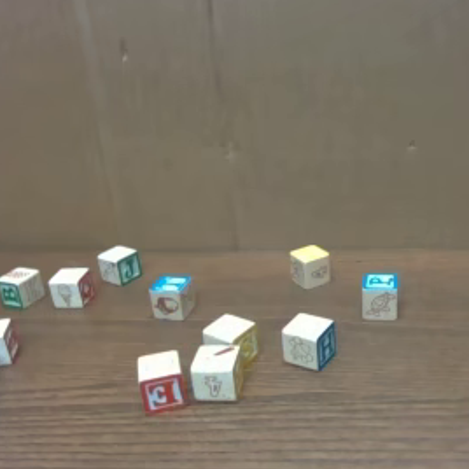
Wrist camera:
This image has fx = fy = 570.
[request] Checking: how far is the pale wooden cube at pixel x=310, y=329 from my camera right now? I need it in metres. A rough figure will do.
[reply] about 0.43 m
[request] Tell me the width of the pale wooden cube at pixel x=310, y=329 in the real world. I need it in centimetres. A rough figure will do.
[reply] about 4 cm
